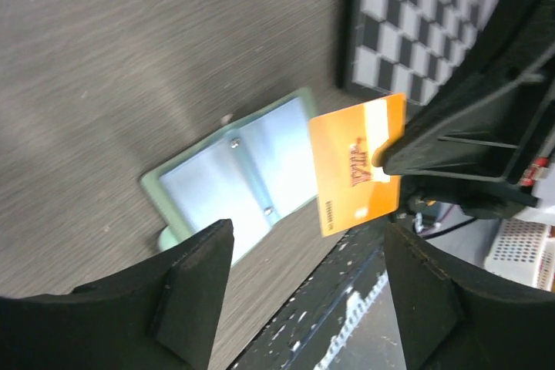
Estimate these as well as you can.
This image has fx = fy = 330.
Depth-wise, along the approach, the card located at (352,132) lies in front of the fingers by 5.0 cm.
The left/right displacement of the card located at (352,132) relative to the tool tip is 2.4 cm to the right.
